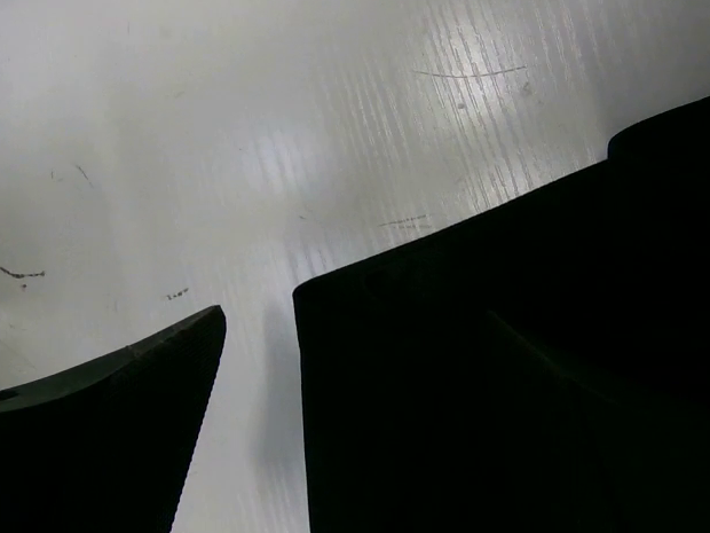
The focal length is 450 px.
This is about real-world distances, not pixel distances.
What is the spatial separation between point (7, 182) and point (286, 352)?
0.175m

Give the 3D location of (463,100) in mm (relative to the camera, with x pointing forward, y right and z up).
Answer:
(149, 36, 56)

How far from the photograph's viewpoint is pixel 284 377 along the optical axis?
0.579 ft

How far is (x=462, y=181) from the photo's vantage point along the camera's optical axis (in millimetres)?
150

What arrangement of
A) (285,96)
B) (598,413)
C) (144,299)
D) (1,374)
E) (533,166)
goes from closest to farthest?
(598,413) → (533,166) → (285,96) → (144,299) → (1,374)

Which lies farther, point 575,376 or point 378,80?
point 378,80

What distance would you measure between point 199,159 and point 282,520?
0.491 feet

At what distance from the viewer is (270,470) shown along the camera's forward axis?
0.592 ft

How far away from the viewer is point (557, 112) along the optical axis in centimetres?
13.9

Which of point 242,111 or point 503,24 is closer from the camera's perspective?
point 503,24

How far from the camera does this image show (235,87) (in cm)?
17.9

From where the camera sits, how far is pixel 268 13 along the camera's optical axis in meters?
0.173

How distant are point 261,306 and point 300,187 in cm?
4.9

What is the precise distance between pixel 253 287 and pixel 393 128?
81 millimetres

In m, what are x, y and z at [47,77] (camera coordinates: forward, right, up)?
(0.216, -0.147, 0.090)

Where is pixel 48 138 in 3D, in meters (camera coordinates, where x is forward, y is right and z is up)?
(0.217, -0.147, 0.062)

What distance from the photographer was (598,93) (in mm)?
134

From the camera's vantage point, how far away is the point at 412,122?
0.508ft

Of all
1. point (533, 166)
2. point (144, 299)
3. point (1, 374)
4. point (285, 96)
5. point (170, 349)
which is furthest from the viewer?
point (1, 374)

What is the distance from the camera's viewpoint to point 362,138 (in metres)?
0.161

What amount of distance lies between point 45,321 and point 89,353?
0.032 m

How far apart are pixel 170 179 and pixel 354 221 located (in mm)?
86
